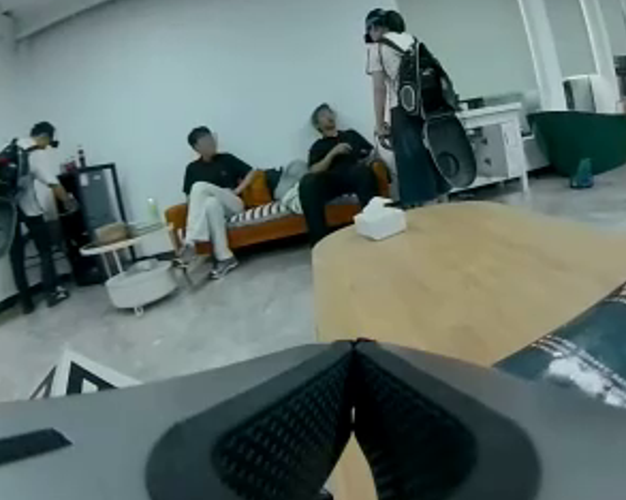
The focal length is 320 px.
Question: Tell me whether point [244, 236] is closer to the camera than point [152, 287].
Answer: nope

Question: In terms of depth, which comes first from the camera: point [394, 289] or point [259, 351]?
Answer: That would be point [394, 289].

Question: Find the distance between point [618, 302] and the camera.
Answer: I'd say 0.20 m.

